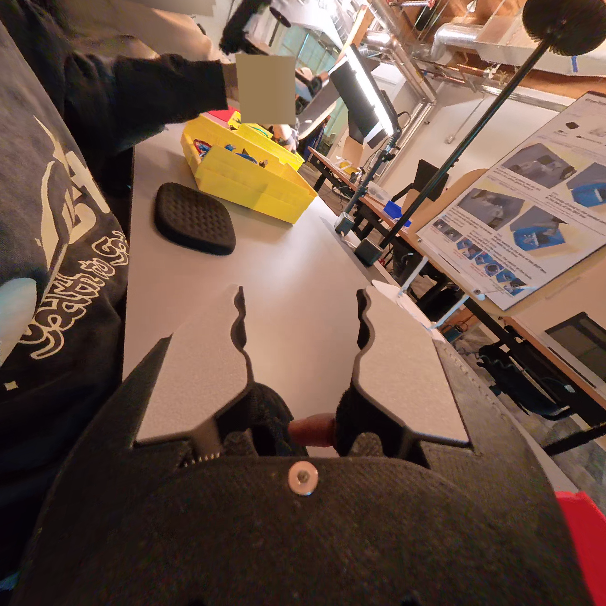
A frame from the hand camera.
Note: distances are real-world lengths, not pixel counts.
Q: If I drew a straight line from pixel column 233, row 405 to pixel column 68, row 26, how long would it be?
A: 1090 mm.
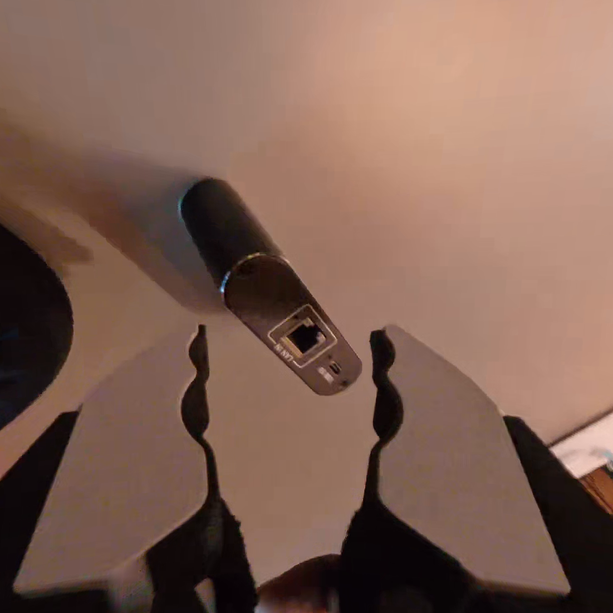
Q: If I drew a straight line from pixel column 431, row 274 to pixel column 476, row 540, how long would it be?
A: 176 mm.
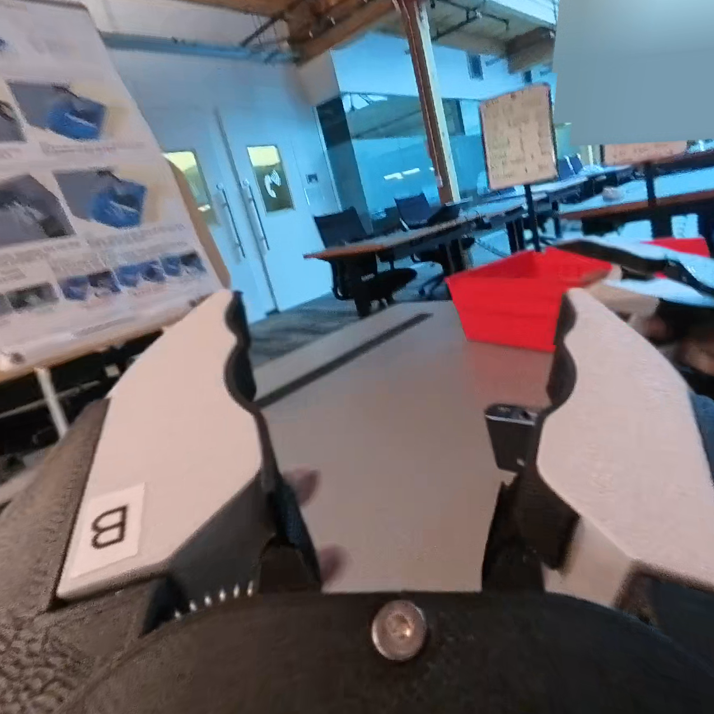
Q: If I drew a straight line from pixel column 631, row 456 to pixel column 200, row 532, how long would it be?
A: 67 mm.
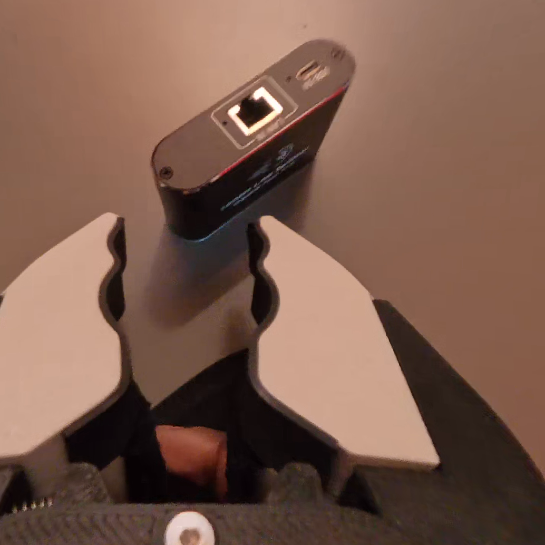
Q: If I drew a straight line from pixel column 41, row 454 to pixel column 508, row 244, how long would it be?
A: 194 mm.
